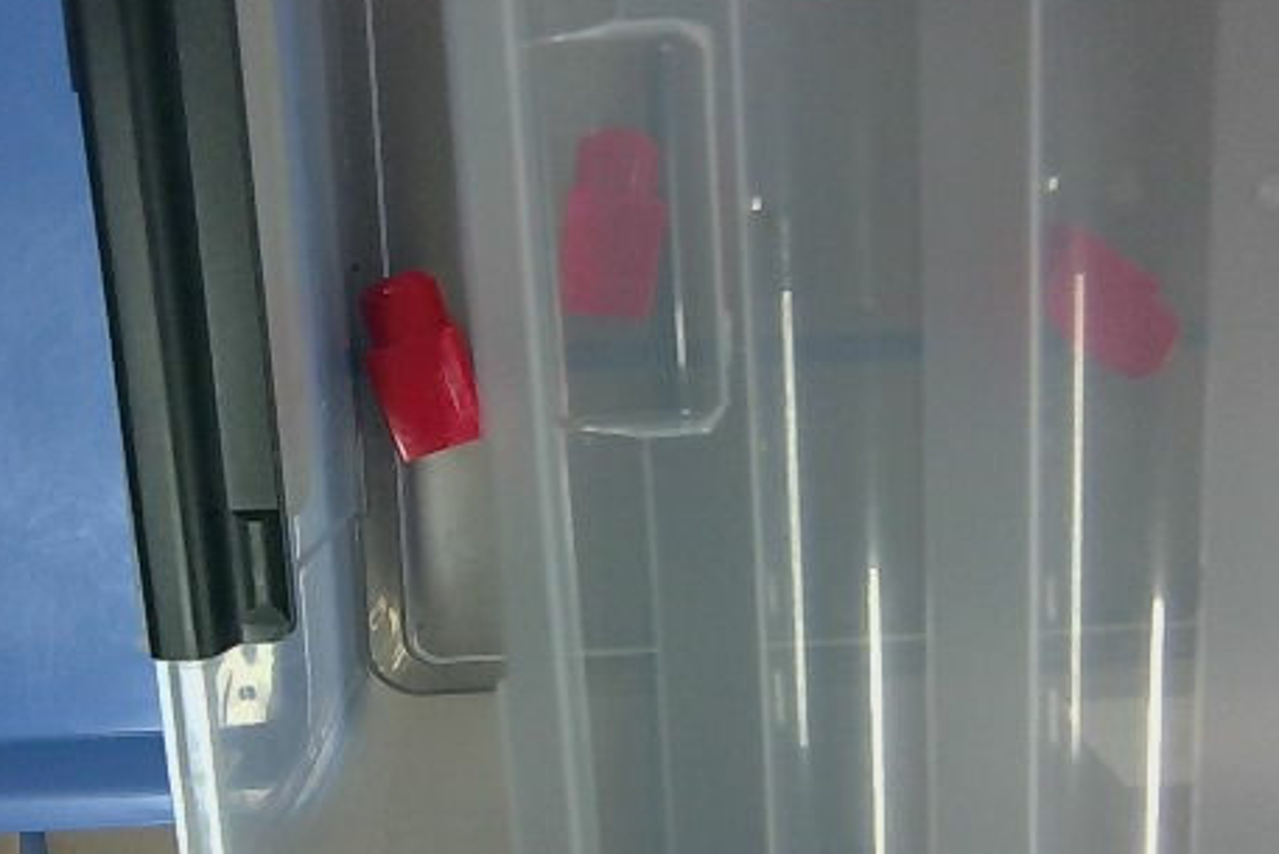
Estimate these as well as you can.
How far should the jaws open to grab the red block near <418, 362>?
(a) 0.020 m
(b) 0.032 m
b
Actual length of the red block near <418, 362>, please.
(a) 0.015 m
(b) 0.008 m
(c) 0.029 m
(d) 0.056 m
d
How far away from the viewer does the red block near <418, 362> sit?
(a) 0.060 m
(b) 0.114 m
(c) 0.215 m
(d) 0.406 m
d
